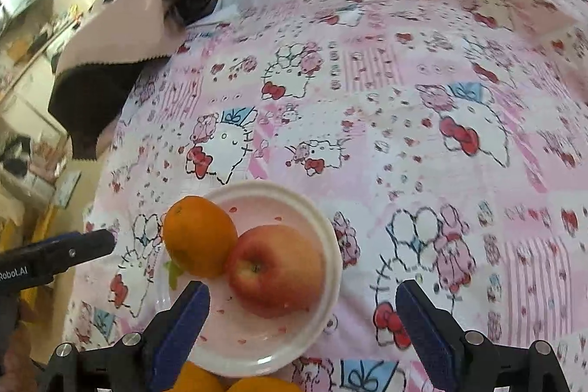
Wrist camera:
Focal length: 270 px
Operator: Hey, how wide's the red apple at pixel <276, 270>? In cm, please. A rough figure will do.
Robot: Approximately 8 cm.
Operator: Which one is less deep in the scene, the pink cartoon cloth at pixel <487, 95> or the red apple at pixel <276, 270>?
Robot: The red apple is closer.
